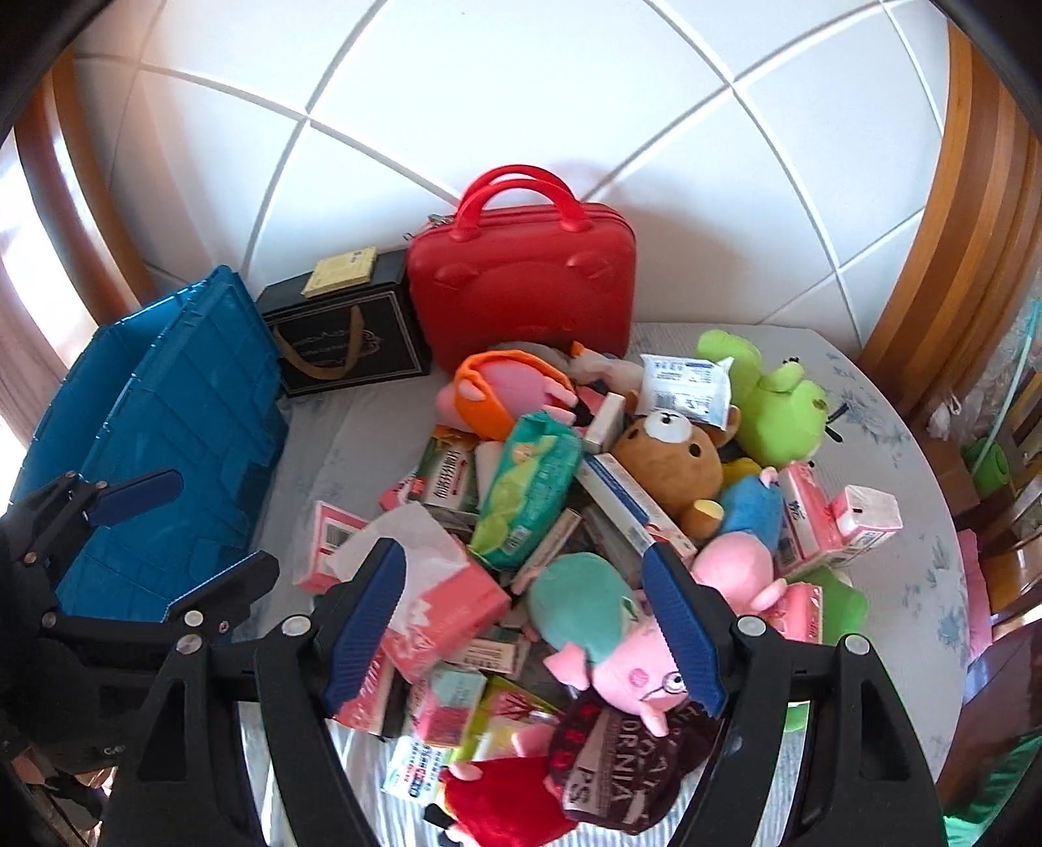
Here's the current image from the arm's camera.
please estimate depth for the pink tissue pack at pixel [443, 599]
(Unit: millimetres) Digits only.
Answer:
310
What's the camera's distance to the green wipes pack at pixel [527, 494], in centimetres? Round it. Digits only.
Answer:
35
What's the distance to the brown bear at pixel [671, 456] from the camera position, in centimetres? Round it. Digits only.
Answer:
36
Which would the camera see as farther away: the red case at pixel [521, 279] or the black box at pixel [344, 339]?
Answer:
black box
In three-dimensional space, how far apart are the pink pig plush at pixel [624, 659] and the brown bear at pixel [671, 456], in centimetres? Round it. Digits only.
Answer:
19
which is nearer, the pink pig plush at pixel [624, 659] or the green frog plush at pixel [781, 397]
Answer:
pink pig plush
